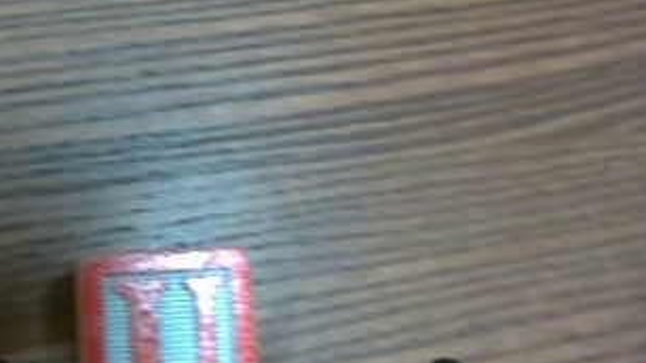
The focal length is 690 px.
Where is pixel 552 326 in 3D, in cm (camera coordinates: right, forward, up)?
(5.5, 18.3, -3.5)

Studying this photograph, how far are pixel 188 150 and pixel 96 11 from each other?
0.040m

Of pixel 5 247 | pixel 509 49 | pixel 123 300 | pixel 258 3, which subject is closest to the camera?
pixel 123 300

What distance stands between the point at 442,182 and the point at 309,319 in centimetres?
4.9

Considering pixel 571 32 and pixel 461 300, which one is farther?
pixel 571 32

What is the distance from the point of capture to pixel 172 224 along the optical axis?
0.153 metres

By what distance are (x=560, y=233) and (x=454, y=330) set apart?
3.9 centimetres

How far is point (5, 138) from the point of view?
14.2 centimetres

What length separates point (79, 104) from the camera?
14.9 centimetres

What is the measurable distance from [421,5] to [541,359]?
0.094 meters

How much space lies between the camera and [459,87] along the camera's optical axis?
0.608 feet

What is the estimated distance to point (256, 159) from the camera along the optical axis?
0.163m

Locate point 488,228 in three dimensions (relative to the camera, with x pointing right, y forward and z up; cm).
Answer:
(4.0, 18.1, -1.2)

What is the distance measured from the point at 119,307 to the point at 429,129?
95 millimetres

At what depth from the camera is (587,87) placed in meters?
0.199

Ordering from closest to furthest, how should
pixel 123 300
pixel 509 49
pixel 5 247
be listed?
pixel 123 300
pixel 5 247
pixel 509 49

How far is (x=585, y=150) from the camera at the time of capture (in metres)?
0.195

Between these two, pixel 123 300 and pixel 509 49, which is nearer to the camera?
pixel 123 300

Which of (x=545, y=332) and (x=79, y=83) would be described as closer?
(x=79, y=83)

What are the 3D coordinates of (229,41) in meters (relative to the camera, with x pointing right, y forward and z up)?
(-0.023, 0.165, 0.034)

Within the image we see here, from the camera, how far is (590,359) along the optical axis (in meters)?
0.185

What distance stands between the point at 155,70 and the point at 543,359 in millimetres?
118

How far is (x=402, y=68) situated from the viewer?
18.0cm
